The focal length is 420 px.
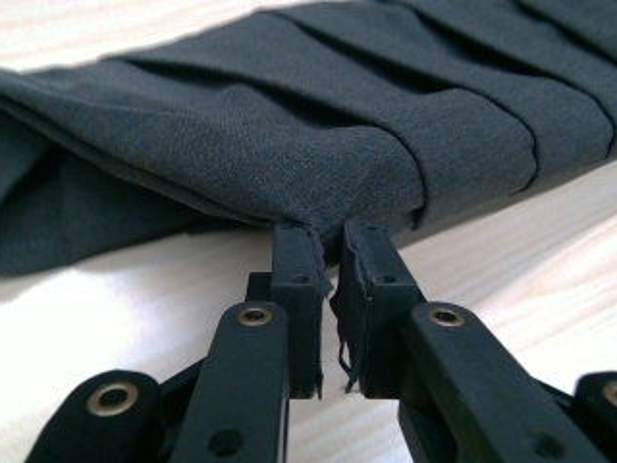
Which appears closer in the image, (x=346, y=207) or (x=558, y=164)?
(x=346, y=207)

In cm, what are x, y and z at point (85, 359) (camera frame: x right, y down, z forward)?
(-8.2, 4.7, 14.9)

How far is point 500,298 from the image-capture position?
18.4 centimetres

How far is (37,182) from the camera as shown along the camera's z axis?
0.175m

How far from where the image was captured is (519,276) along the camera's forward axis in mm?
191

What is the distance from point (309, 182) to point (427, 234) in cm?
8.8

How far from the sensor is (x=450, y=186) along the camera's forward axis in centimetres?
16.2

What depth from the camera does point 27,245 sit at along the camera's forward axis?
0.536 ft

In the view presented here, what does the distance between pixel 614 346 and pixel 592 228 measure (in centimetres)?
6.1

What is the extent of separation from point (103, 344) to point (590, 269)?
0.703 ft

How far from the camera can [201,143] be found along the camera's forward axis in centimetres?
13.5

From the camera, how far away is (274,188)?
126 millimetres

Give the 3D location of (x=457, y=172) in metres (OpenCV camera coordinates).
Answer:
(0.057, -0.023, 0.164)

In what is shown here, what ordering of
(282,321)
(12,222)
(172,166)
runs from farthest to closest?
(12,222)
(172,166)
(282,321)

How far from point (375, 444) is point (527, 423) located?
0.352ft

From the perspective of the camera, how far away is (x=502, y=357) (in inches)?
2.50

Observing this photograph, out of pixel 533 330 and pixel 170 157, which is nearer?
pixel 170 157
